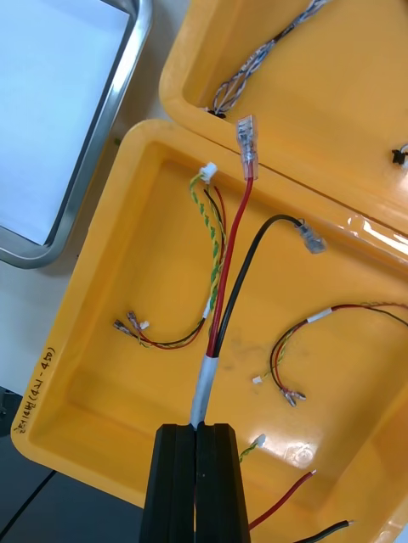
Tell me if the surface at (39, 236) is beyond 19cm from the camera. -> Yes.
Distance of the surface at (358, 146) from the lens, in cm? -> Looking through the camera, the surface at (358, 146) is about 28.2cm away.
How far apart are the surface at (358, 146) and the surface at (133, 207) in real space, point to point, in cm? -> The Euclidean distance from the surface at (358, 146) to the surface at (133, 207) measures 19.7cm.
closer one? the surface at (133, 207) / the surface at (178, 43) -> Checking the surface at (133, 207) against the surface at (178, 43), the one with less depth is the surface at (178, 43).
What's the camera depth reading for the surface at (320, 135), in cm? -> The estimated depth of the surface at (320, 135) from the camera is 28.2cm.
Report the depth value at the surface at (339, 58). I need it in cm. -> The estimated depth of the surface at (339, 58) from the camera is 26.8cm.
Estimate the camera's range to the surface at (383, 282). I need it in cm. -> Measured from the camera, the surface at (383, 282) is 30.7cm away.
